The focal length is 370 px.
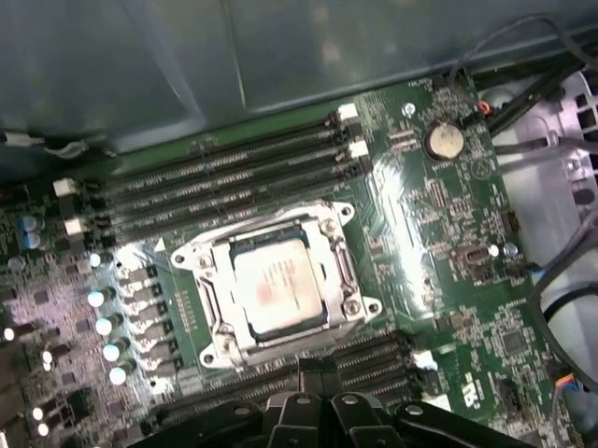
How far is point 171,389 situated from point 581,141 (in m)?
0.28

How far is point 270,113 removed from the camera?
7.98 inches

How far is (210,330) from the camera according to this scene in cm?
19.5

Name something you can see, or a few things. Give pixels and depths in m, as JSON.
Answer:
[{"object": "cpu cover", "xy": [271, 232], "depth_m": 0.199}, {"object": "coin battery", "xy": [444, 139], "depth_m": 0.208}]

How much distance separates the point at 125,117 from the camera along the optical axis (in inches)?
6.52

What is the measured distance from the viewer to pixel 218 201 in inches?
7.90

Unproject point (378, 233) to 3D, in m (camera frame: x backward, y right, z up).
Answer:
(-0.209, 0.046, -0.003)

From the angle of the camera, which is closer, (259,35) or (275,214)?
(259,35)

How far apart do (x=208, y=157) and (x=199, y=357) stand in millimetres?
108

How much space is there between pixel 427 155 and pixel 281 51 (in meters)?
0.11

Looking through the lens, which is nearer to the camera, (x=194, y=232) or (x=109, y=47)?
(x=109, y=47)

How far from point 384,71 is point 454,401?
0.615 feet

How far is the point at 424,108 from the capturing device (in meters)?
0.21

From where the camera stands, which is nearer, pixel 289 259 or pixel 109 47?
pixel 109 47

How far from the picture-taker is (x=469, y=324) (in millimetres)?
210

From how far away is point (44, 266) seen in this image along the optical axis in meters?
0.19

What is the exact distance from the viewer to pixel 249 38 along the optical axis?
127 mm

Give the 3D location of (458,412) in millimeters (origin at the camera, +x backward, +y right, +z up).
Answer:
(-209, 92, -105)
